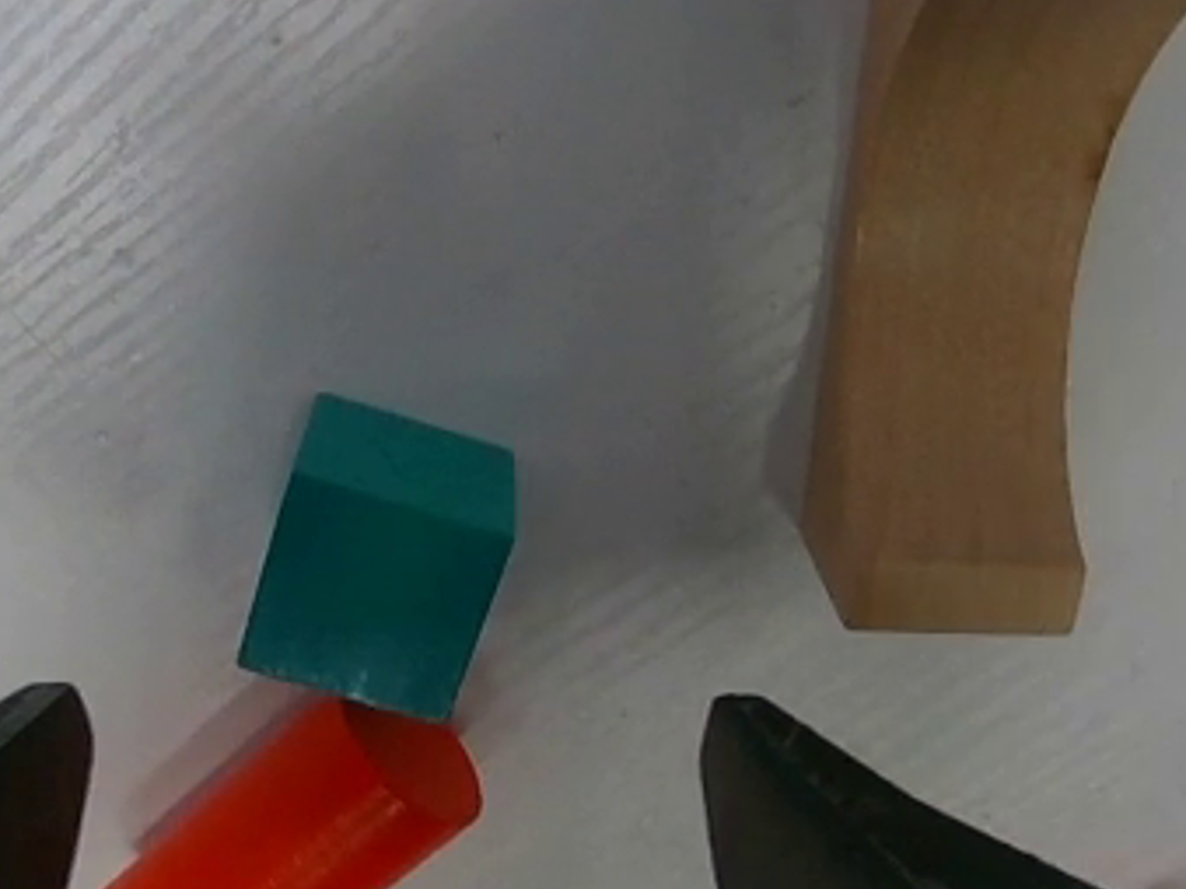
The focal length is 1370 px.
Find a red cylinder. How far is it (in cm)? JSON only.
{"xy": [288, 869], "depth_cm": 16.4}
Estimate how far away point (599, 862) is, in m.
0.191
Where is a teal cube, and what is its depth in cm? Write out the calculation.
Pixel: (379, 547)
Opposite edges: (346, 699), (425, 423)
Size in pixels = √((425 − 346)² + (699 − 423)²) = 287 px
Actual size ≈ 3.3 cm
Depth = focal length × actual size ÷ size in pixels = 1370 × 3.3 ÷ 287 = 15.8 cm
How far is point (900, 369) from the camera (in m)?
0.149
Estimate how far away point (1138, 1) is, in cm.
12.2
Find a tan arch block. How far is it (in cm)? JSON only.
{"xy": [1019, 243], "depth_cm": 14.5}
